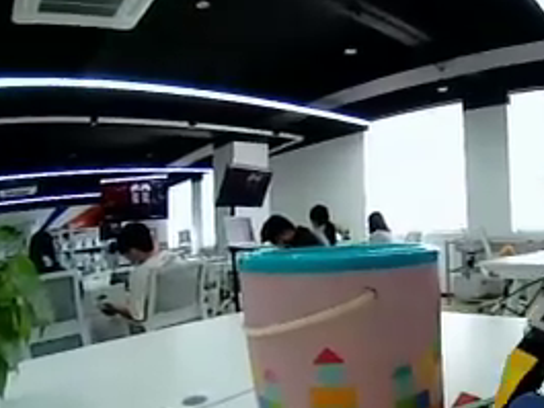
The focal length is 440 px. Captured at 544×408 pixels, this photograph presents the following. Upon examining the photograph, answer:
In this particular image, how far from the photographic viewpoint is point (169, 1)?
3.138 metres

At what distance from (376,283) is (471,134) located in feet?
16.730

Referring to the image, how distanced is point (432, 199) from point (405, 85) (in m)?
1.517

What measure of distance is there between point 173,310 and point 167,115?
361.4cm

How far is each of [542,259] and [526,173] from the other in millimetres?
2508

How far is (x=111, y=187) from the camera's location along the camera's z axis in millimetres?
3532

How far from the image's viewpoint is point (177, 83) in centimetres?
419.9

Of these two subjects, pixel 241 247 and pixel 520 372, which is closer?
pixel 520 372

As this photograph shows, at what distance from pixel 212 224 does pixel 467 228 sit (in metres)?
3.534

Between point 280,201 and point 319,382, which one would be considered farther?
point 280,201

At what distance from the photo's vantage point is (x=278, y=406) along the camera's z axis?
1.168 ft

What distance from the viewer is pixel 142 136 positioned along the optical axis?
655.5 centimetres

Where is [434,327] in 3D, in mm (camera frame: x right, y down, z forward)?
(140, 107, 344)

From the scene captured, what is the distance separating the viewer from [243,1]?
129.48 inches

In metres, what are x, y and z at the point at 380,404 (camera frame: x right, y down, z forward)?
(0.084, 0.166, 0.320)

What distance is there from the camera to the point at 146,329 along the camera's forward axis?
2.575m

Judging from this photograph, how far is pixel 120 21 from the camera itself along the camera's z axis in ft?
8.910

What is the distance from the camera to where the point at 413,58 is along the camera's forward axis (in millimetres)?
4398

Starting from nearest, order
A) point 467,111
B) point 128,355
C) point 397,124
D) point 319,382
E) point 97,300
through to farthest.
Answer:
point 319,382 < point 128,355 < point 97,300 < point 467,111 < point 397,124

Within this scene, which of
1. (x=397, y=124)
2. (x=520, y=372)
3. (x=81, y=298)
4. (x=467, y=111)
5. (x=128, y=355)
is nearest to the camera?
(x=520, y=372)

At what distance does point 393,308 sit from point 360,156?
5886 mm

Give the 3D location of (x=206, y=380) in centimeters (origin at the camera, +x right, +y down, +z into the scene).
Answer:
(-12.3, 27.6, 66.8)

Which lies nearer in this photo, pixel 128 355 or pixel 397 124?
pixel 128 355
